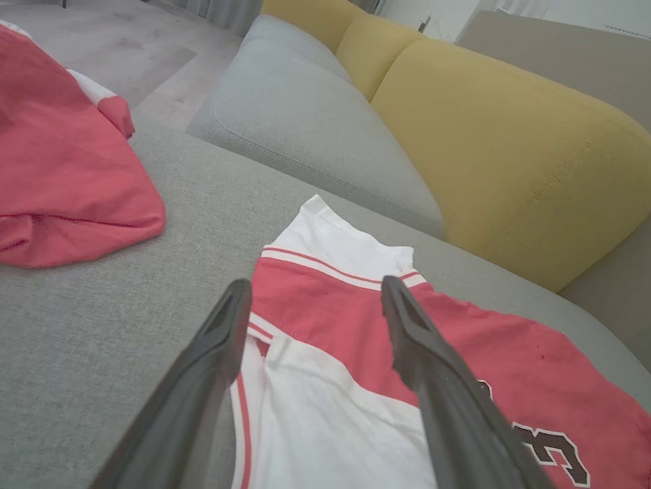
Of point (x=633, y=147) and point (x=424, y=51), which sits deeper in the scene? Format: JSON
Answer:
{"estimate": "point (x=424, y=51)"}
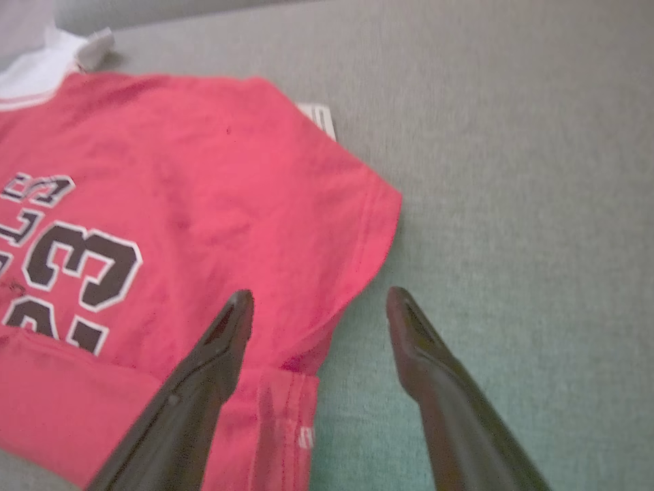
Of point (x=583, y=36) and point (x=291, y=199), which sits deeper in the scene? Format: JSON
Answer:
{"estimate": "point (x=583, y=36)"}
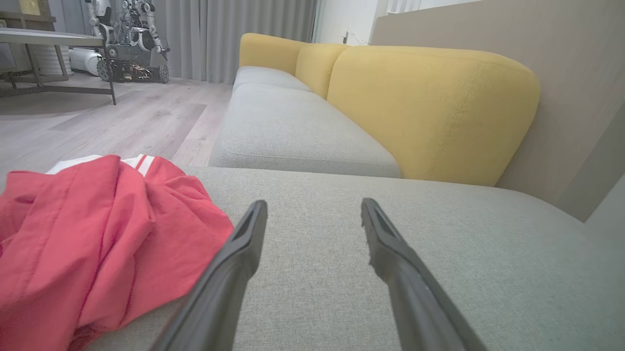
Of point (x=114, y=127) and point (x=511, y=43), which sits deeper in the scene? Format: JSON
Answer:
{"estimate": "point (x=114, y=127)"}
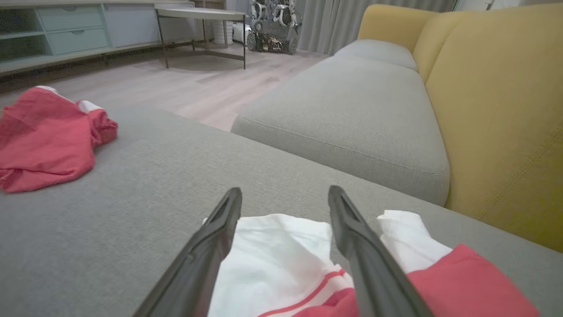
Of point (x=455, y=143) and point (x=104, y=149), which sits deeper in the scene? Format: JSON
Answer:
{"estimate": "point (x=455, y=143)"}
